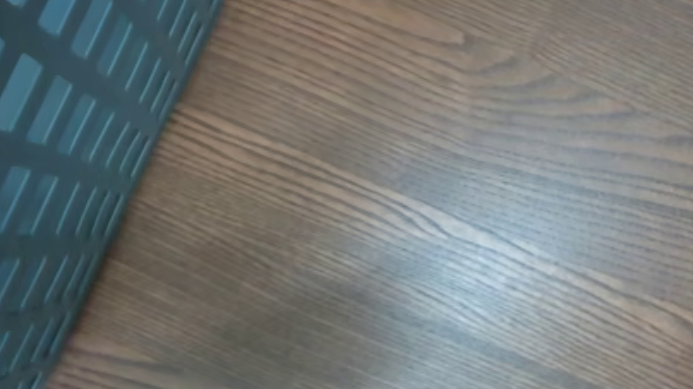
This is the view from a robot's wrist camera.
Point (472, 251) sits 36.9 cm from the camera.
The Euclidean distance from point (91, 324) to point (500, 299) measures 26.6 cm.
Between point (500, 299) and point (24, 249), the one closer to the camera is point (24, 249).
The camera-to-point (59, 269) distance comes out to 30.0 cm.
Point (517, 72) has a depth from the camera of 38.3 cm.
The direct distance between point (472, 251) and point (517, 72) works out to 12.8 cm.
